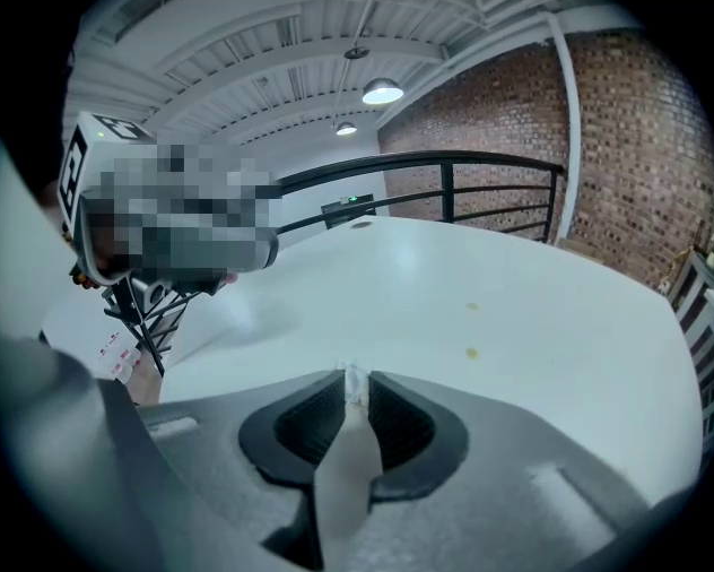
Report the depth value at the white counter at (447, 268). (Unit: metres) Answer: 0.213 m
From the camera, how far is the spot at (447, 175) (metres)? Answer: 0.793 m
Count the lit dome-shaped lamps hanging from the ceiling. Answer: There are two lit dome-shaped lamps.
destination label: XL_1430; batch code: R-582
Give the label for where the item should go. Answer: The item should go to XL_1430.
Measure how far the spot at (447, 175) and the white counter at (447, 268) are from each other. (Unit: metres) Answer: 0.915 m
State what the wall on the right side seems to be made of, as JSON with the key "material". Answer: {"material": "brick"}
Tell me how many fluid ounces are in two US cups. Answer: Two US cups hold 16 US fluid ounces.
Between the spot at pixel (270, 144) and the spot at pixel (357, 190), what's the distance (metres)? Answer: 2.834 m
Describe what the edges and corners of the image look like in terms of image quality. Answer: Dark and rounded, with fisheye distortion
